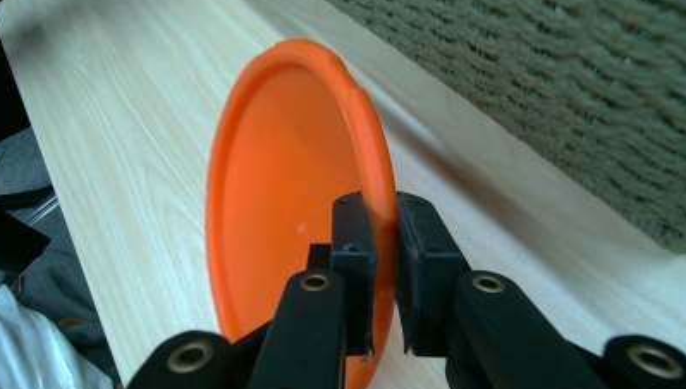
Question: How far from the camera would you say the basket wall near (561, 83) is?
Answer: The range from the camera to the basket wall near (561, 83) is 14.5 centimetres.

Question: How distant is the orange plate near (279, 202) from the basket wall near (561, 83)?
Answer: The distance separating the basket wall near (561, 83) and the orange plate near (279, 202) is roughly 13.2 centimetres.

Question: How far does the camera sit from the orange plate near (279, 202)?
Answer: The orange plate near (279, 202) sits 18.6 centimetres from the camera.

